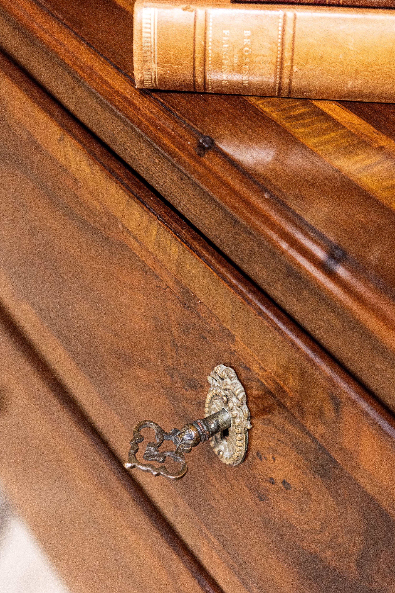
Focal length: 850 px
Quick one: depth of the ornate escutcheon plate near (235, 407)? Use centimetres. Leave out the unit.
43.5
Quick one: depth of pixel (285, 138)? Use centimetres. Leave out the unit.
40.7
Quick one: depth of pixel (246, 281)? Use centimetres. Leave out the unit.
40.7
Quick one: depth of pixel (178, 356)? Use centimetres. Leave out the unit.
47.5
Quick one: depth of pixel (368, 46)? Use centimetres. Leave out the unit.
40.3
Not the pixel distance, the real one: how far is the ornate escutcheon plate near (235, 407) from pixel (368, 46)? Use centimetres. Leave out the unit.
18.9
